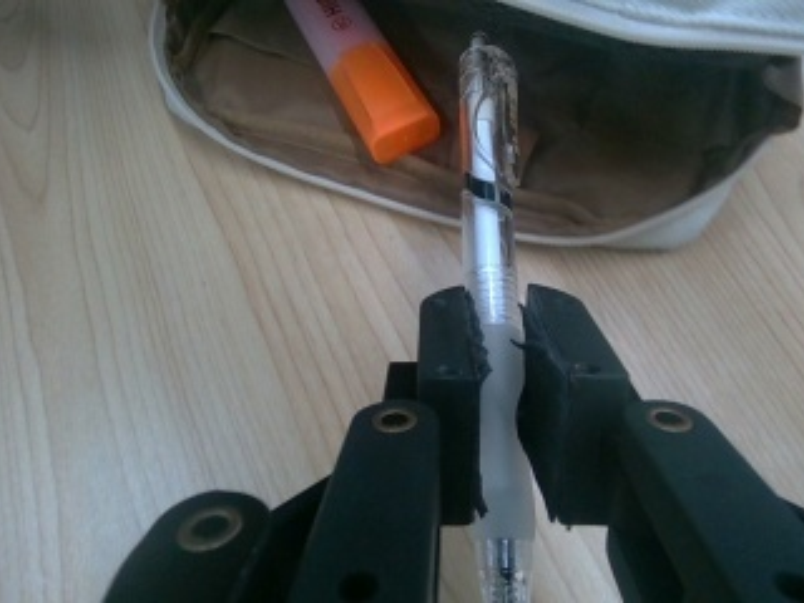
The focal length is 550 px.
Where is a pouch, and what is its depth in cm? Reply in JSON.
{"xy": [662, 81], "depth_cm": 18.8}
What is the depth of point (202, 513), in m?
0.057
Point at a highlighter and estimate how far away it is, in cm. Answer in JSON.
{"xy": [388, 106], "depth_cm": 17.5}
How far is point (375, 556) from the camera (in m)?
0.049
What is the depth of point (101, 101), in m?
0.217
